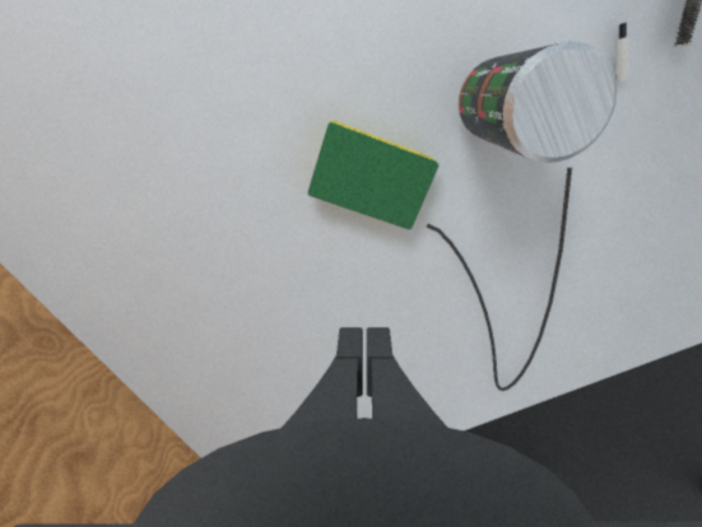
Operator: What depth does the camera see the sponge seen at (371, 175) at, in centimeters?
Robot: 32.7
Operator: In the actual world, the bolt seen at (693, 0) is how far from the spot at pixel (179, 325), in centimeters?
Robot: 54.8
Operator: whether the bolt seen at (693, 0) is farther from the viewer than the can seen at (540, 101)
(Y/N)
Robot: Y.
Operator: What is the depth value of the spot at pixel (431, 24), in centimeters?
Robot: 30.3
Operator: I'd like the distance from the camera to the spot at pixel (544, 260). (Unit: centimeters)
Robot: 38.8
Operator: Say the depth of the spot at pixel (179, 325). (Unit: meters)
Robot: 0.431
